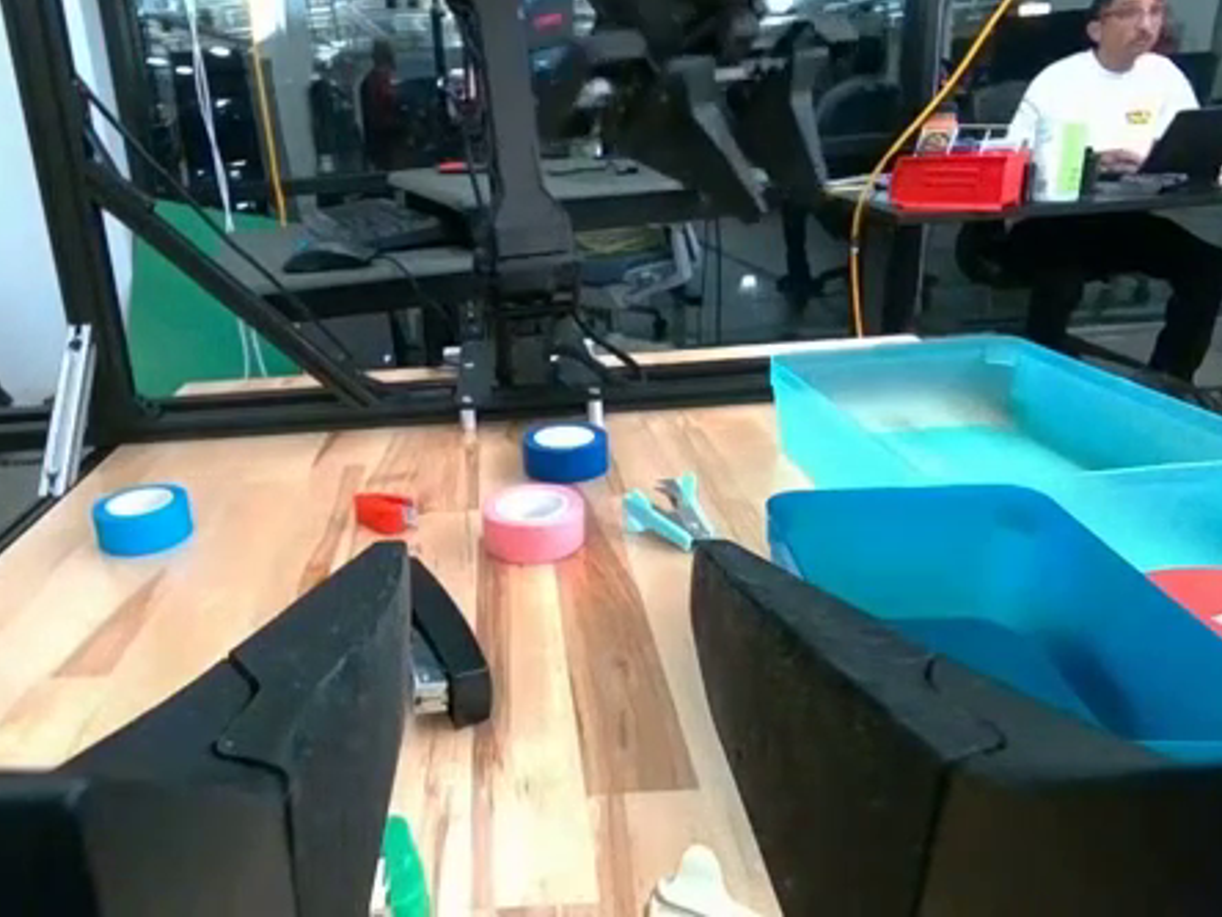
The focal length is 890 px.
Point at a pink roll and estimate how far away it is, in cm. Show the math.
Location: (532, 516)
Opposite edges: (485, 524), (584, 524)
Apparent span = 584 - 485 = 99 px
Actual span ~ 5.9 cm
Depth = focal length * actual span / apparent span = 890 * 5.9 / 99 = 53.0 cm
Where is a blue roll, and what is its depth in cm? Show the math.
Location: (147, 513)
Opposite edges: (94, 520), (191, 520)
Apparent span = 191 - 94 = 97 px
Actual span ~ 5.9 cm
Depth = focal length * actual span / apparent span = 890 * 5.9 / 97 = 54.1 cm
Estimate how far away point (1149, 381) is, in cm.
296.0
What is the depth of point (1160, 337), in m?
2.99
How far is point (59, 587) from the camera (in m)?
0.54
